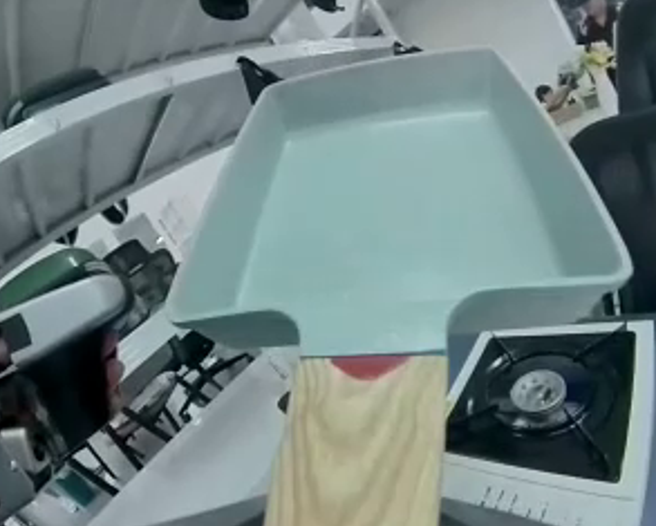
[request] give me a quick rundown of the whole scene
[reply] A large shallow scoop-like tray fills the middle of the view, with a wooden piece below it. A gas stove sits at lower right, and a person wearing a cap is at the left edge. The background is a bright indoor space with tables, chairs and other people.
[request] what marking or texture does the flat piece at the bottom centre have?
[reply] It has a visible wood grain pattern with a red rounded patch at its top edge.
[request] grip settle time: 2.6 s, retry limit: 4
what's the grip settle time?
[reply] 2.6 s
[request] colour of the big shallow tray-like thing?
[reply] Pale mint green
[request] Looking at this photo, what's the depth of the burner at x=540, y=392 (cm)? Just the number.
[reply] 33.3
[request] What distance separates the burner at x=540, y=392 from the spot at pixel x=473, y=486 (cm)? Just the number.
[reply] 14.2
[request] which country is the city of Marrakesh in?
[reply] Morocco
